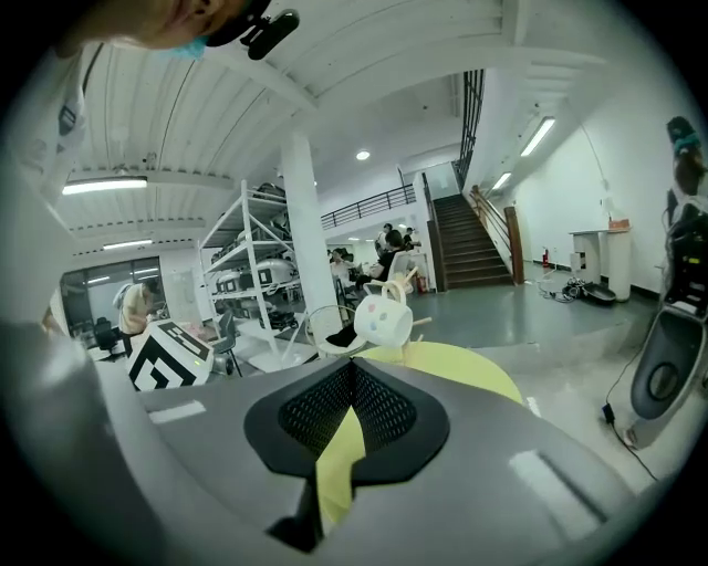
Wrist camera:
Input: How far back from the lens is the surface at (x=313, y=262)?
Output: Roughly 1.62 m from the viewpoint.
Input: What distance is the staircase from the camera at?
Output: It's roughly 3.24 m from the lens.
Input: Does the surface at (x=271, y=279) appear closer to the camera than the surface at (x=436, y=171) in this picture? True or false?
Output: true
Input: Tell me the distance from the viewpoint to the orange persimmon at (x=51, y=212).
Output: I can't spot any orange persimmon.
